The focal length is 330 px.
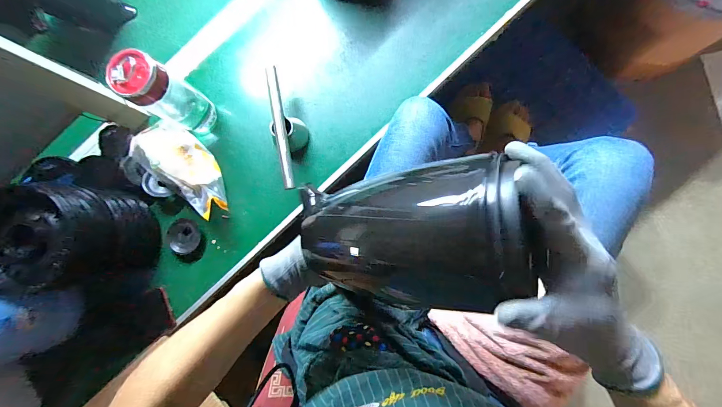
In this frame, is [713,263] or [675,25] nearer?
[675,25]

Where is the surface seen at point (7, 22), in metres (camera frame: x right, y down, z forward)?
(-0.757, -0.387, 0.714)

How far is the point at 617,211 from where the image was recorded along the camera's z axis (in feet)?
1.368

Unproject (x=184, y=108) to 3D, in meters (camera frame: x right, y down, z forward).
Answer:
(-0.290, -0.155, 0.547)

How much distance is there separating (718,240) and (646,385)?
142.5 centimetres

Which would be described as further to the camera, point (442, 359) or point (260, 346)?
point (260, 346)

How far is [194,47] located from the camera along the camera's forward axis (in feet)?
1.958

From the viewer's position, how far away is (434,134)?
48.7 centimetres

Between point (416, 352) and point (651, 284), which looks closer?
point (416, 352)

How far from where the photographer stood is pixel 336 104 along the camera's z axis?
23.34 inches

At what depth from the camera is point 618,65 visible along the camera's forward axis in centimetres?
106.4

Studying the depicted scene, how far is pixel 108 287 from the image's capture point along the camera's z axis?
635mm

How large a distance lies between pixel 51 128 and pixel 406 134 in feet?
2.309

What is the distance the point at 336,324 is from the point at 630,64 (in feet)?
4.019

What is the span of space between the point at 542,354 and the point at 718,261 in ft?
4.204

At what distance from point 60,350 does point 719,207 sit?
194.9 cm

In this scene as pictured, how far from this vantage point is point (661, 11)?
3.134ft

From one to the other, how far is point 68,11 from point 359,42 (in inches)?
19.82

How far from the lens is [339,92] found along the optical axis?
594mm

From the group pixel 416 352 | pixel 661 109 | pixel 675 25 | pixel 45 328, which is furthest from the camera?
pixel 661 109

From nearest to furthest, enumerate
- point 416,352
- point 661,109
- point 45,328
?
point 416,352 → point 45,328 → point 661,109

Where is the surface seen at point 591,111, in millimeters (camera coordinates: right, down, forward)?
(728, -289, 1051)

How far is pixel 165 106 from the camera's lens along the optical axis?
51.4 centimetres
